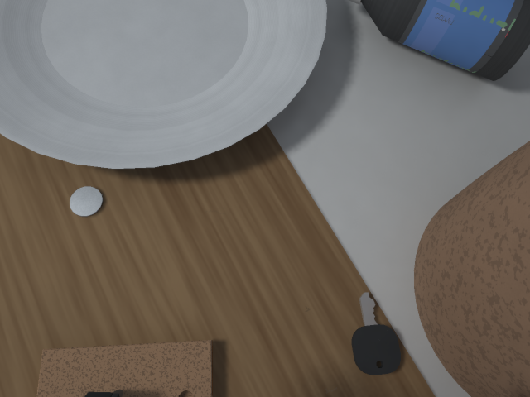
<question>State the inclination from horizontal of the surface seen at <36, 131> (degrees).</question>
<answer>About 25°</answer>
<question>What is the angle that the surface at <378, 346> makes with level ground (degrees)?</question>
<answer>About 0°</answer>
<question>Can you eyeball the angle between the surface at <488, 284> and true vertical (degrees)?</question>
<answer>About 1°</answer>
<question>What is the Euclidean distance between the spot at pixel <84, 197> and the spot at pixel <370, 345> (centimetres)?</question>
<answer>About 18.8 cm</answer>
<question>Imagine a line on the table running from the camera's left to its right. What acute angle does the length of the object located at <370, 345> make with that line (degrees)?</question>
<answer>About 84°</answer>
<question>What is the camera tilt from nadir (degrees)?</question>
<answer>About 20°</answer>
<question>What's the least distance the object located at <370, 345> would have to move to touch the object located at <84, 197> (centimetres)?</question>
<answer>About 16.4 cm</answer>
